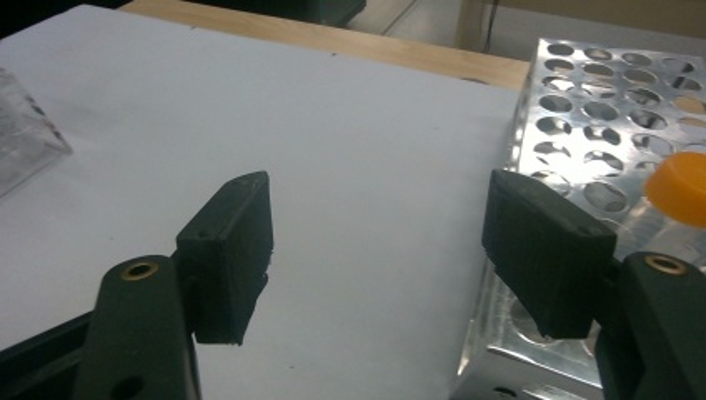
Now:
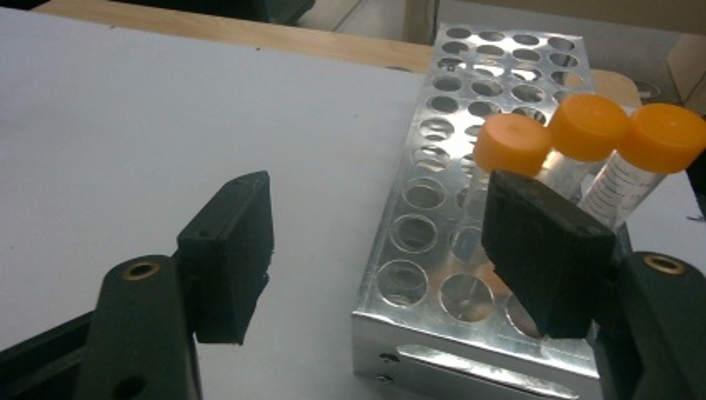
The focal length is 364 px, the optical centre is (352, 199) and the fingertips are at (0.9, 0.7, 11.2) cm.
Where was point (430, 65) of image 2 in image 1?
[534, 82]
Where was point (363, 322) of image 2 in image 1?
[498, 358]
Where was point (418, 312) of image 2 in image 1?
[560, 353]
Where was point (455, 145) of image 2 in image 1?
[575, 171]
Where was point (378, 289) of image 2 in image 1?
[513, 323]
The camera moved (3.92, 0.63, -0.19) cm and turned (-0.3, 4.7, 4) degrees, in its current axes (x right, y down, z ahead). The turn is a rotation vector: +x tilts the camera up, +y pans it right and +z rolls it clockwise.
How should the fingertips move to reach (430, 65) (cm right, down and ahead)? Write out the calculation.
In image 1: (534, 82)
Lens distortion: small
With the camera's turn undone = (534, 82) rotated by (0.3, -4.7, -4) degrees = (490, 73)
Disparity in x = 490 - 430 = 60 px
Pixels from centre = 490 - 352 = 138 px
Depth = (focal length * move right - pixels from centre * move ahead) / disparity = (364 * 3.92 - 138 * (-0.19)) / 60 = (1426.88 - (-26.22)) / 60 = 1453.1 / 60 = 24.2 cm
Right of the camera = (x - centre x) * depth / focal length = (430 - 352) * 24.2 / 364 = 5.2 cm
Down from the camera = (y - centre y) * depth / focal length = (65 - 199) * 24.2 / 364 = -8.9 cm
From the fingertips = (right, down, depth) - fingertips = (5.2, -8.9, 24.2) - (0.9, 0.7, 11.2) = (4.3, -9.6, 13.0) cm
Between the fingers? no
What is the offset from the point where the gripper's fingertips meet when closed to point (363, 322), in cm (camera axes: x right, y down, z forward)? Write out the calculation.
In image 1: (498, 358)
Lens distortion: small
With the camera's turn undone = (498, 358) rotated by (0.3, -4.7, -4) degrees = (474, 342)
Disparity in x = 474 - 363 = 111 px
Pixels from centre = 474 - 352 = 122 px
Depth = (focal length * move right - pixels from centre * move ahead) / disparity = (364 * 3.92 - 122 * (-0.19)) / 111 = (1426.88 - (-23.18)) / 111 = 1450.06 / 111 = 13.1 cm
Right of the camera = (x - centre x) * depth / focal length = (363 - 352) * 13.1 / 364 = 0.4 cm
Down from the camera = (y - centre y) * depth / focal length = (322 - 199) * 13.1 / 364 = 4.4 cm
From the fingertips = (right, down, depth) - fingertips = (0.4, 4.4, 13.1) - (0.9, 0.7, 11.2) = (-0.5, 3.7, 1.9) cm
Between the fingers? no
